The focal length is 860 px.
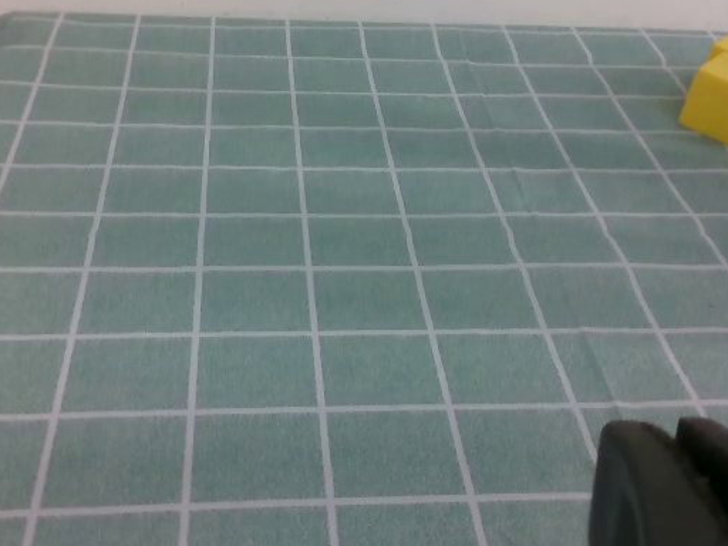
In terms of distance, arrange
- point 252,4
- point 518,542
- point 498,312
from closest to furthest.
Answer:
point 518,542, point 498,312, point 252,4

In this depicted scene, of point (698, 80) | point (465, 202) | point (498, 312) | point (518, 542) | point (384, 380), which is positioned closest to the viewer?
point (518, 542)

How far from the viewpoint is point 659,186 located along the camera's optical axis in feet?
1.519

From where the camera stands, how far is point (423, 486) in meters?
0.302

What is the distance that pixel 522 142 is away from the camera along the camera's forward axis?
0.488m

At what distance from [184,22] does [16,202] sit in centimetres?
21.6

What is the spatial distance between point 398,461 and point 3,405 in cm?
14.4

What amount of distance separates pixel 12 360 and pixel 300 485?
0.404 feet

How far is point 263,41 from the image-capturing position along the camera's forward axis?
55.7cm

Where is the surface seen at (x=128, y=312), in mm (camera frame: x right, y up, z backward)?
(-97, -16, -354)

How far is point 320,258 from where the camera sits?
393 mm

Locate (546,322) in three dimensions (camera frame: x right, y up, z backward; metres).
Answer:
(0.078, -0.021, -0.373)

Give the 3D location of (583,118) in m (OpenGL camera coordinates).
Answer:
(0.129, 0.091, -0.515)

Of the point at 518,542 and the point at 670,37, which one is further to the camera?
the point at 670,37

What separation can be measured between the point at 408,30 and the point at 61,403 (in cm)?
37.2

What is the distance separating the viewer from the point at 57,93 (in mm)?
485

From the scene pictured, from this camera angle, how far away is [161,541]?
0.907 ft

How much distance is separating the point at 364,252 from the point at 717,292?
160 mm

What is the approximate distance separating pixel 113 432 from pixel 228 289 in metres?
0.087

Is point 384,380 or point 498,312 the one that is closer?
point 384,380

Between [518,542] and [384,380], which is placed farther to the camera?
[384,380]

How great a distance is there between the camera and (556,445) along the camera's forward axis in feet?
1.056

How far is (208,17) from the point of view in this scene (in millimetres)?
578
